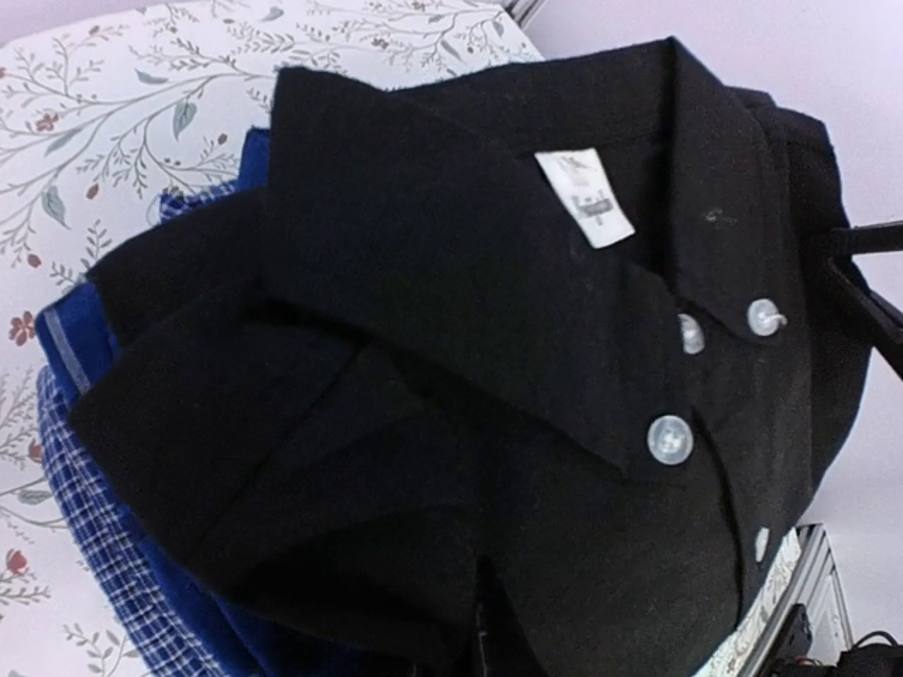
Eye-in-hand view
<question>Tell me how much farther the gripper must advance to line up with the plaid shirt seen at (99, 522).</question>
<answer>The plaid shirt seen at (99, 522) is 0.012m ahead.</answer>
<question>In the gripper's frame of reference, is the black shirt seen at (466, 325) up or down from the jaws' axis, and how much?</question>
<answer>It's 0.049m up.</answer>
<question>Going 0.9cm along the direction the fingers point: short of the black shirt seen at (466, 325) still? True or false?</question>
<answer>true</answer>
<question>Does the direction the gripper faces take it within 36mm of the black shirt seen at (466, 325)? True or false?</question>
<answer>false</answer>
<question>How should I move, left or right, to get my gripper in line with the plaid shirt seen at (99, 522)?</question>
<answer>I'd say left.</answer>
